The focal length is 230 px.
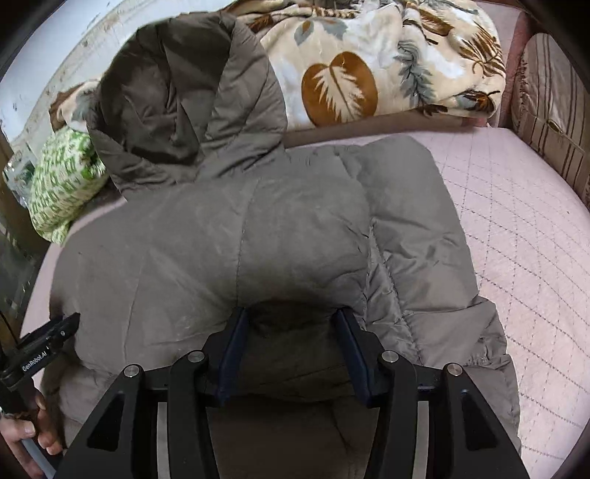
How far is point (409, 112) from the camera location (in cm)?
25.7

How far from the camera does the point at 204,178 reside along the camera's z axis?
24.7 cm

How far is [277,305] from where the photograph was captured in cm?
11.0

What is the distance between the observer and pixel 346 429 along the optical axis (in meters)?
0.086

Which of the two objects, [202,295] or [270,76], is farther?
[270,76]

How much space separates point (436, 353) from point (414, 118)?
0.339m

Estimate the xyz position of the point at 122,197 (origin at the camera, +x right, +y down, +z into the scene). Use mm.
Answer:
(-390, -132, 408)

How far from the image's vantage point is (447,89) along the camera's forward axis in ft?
0.661

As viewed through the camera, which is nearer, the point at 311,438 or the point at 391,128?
the point at 311,438

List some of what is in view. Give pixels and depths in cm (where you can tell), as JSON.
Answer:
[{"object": "leaf-patterned blanket", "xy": [369, 66], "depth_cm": 21.8}, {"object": "grey-brown hooded puffer jacket", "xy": [295, 220]}, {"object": "striped cushion", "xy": [549, 110]}, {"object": "green-and-white checked pillow", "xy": [63, 184]}]

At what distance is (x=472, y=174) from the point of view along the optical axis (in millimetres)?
200

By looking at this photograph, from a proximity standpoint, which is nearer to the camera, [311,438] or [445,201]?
[311,438]

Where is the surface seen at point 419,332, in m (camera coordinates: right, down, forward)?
(0.062, 0.038, 0.093)

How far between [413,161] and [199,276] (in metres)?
0.164

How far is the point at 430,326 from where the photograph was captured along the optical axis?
92 mm

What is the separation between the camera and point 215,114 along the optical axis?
218mm

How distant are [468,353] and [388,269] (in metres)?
0.066

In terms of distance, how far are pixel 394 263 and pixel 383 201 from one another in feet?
0.140
